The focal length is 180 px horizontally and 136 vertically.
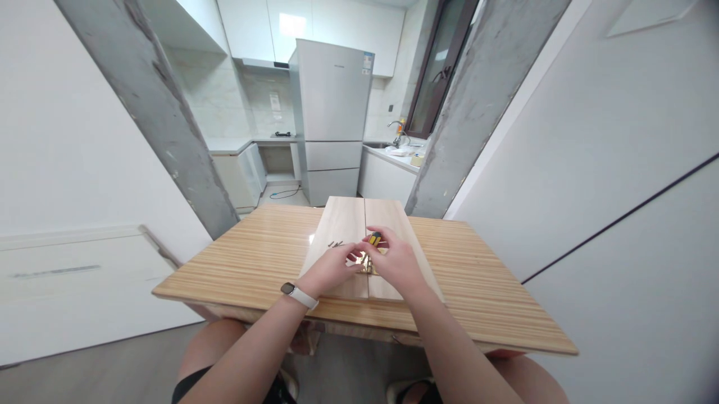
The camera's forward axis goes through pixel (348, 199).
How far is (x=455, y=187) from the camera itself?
2.426 ft

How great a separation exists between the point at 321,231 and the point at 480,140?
68.6 cm

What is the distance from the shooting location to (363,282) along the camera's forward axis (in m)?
0.418

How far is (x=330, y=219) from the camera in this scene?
0.650 metres

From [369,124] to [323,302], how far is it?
3.260 m

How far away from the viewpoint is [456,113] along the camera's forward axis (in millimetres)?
679

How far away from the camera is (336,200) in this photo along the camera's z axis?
2.657ft

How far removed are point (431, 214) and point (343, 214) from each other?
49.2 centimetres

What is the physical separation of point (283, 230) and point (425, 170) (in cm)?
75.5

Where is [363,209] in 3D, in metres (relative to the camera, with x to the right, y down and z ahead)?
(0.064, 0.056, 0.734)

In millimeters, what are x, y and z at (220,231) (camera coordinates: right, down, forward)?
(-431, 144, 595)

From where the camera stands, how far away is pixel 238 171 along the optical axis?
151.1 centimetres

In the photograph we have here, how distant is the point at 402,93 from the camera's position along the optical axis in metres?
1.972

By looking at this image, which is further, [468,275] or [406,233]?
[406,233]

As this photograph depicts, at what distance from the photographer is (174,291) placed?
40.8 centimetres

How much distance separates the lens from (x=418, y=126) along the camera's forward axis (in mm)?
2022

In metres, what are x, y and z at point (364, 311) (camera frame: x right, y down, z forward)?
(0.034, 0.306, 0.359)

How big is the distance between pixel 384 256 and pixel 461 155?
2.140ft

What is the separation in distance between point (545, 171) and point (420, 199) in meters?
0.473
